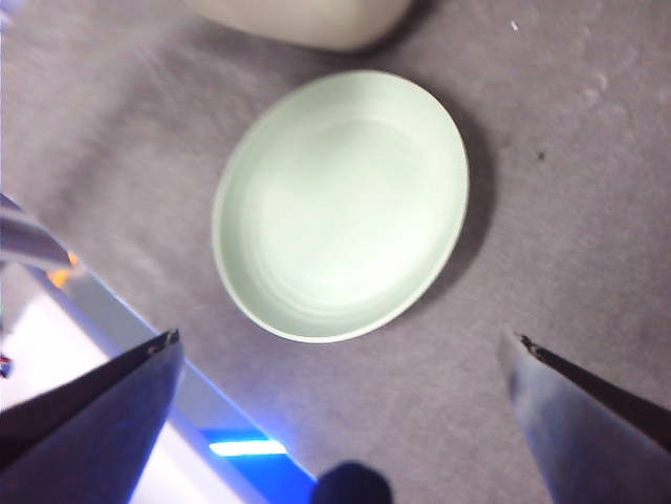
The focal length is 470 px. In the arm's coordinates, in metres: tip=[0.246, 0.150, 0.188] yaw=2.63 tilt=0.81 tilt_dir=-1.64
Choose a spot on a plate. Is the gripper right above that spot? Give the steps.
Plate: pixel (341, 205)
Spot straight below the gripper: (461, 385)
Offset right in the image ~ -0.077 m
Offset up in the image ~ 0.130 m
Image right, in the arm's axes = (cos(yaw), sin(yaw)) = (cos(2.63), sin(2.63)) = (-0.872, 0.490)
Image up, in the arm's axes = (-sin(yaw), cos(yaw)) = (-0.490, -0.872)
Move = offset right * image right + offset up * image up = -0.077 * (-0.872, 0.490) + 0.130 * (-0.490, -0.872) = (0.003, -0.151) m
New position = tip + move = (0.246, 0.150) + (0.003, -0.151) = (0.249, -0.001) m
Distance to move = sqrt(0.003**2 + (-0.151)**2) = 0.151 m
Lined up (within 0.02 m)? 0.151 >= 0.02, so no
